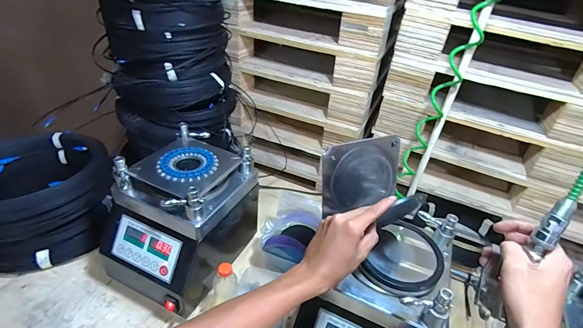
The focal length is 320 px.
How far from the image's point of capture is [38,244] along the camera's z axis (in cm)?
70.9

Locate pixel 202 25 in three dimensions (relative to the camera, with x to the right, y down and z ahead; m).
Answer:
(-0.232, -0.365, 0.852)

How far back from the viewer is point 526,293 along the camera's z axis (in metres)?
0.304

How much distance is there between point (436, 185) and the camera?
1005mm

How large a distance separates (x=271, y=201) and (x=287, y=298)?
65.5cm

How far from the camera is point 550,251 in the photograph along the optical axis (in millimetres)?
323

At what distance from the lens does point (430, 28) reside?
0.802 m

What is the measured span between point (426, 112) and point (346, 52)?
0.953 ft

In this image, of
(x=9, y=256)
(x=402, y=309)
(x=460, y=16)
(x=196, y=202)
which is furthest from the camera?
(x=460, y=16)

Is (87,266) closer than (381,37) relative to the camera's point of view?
Yes

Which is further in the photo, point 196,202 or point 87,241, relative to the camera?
point 87,241

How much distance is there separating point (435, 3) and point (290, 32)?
0.426 m

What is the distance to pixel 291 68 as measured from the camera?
106.8cm

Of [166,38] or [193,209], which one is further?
[166,38]

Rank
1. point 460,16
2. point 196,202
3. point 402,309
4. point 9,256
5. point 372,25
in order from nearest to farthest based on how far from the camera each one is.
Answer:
point 402,309, point 196,202, point 9,256, point 460,16, point 372,25

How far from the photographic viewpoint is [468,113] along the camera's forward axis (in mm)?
864

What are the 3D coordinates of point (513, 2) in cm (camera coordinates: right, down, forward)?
(76.3, -55.4, 105.1)

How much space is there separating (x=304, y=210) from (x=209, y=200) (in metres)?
0.250

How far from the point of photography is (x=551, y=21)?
1028mm

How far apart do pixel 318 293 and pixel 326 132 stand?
28.54 inches

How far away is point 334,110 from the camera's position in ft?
3.364

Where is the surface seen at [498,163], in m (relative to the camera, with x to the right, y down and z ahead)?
(0.605, -0.002, 0.893)

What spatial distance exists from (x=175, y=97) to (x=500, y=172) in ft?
3.093
